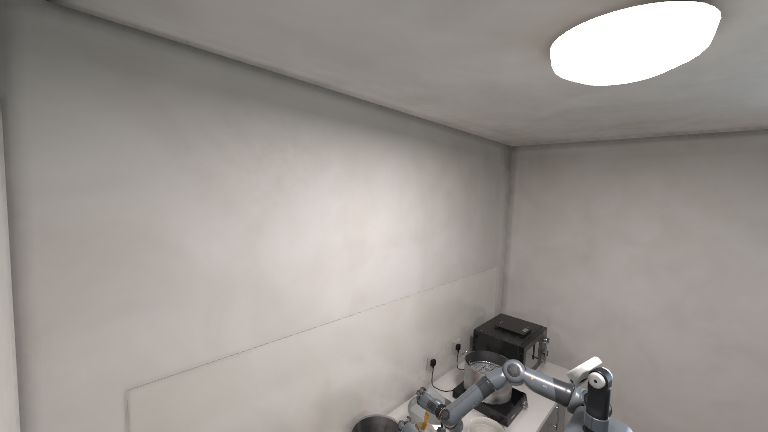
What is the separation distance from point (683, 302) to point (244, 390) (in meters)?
2.484

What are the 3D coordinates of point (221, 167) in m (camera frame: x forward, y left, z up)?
(1.030, 0.529, 0.158)

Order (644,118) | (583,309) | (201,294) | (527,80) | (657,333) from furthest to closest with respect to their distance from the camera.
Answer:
(583,309) > (657,333) > (644,118) > (527,80) > (201,294)

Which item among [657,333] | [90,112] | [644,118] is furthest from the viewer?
[657,333]

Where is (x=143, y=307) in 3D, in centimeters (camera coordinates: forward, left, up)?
(91.2, 69.3, -26.4)

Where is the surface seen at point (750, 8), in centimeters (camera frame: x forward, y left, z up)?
(65.7, -76.0, 43.1)

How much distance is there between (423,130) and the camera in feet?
5.811

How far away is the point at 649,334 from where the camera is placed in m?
2.065

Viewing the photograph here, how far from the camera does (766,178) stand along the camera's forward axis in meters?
1.705

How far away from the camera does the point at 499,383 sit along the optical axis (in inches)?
52.38

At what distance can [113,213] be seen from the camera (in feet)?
2.778

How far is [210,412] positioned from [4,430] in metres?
0.582

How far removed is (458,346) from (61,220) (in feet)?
6.979

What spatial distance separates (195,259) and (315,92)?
752mm

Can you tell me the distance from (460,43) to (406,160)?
85.1 centimetres

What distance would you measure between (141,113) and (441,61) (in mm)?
876

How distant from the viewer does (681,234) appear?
6.378 feet

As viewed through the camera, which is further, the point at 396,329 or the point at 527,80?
the point at 396,329

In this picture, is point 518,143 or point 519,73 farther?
point 518,143

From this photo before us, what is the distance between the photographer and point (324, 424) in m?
1.430

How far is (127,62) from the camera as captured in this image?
2.760ft

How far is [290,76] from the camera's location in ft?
3.839

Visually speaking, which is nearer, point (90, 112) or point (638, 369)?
point (90, 112)
